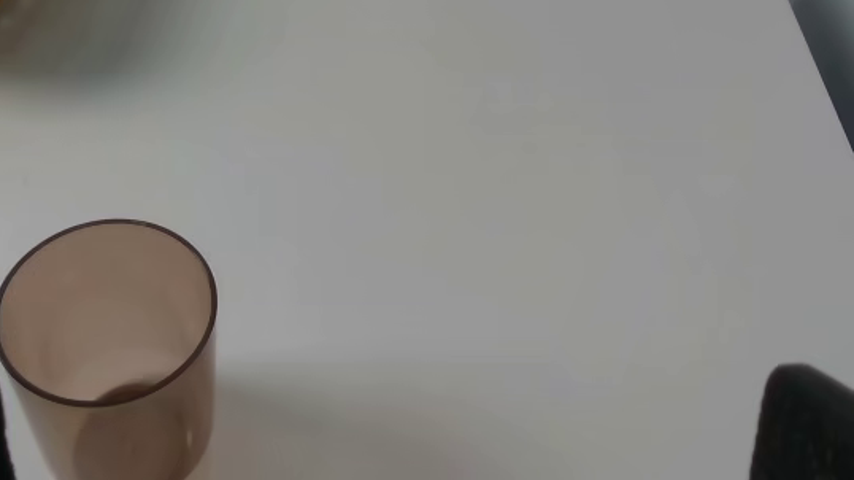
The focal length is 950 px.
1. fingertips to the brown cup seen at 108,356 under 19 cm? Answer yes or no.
no
